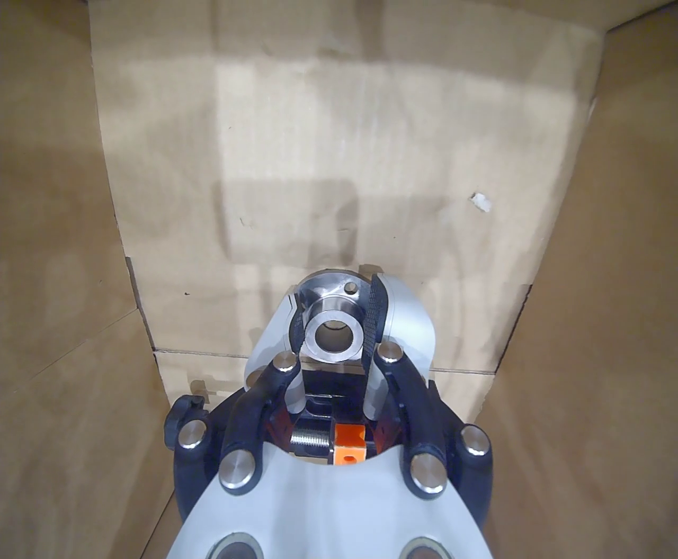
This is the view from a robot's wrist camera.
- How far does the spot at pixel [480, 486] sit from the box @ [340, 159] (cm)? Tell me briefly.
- Straight line: 12.5 cm.
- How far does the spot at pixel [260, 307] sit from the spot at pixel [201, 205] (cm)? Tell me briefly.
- Straight line: 6.1 cm.
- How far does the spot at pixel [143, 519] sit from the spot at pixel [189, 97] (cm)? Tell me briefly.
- Straight line: 24.3 cm.
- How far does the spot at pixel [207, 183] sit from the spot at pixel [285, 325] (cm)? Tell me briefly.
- Straight line: 7.7 cm.
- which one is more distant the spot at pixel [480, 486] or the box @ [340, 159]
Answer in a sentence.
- I think the box @ [340, 159].
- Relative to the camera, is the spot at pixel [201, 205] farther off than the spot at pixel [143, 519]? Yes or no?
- no
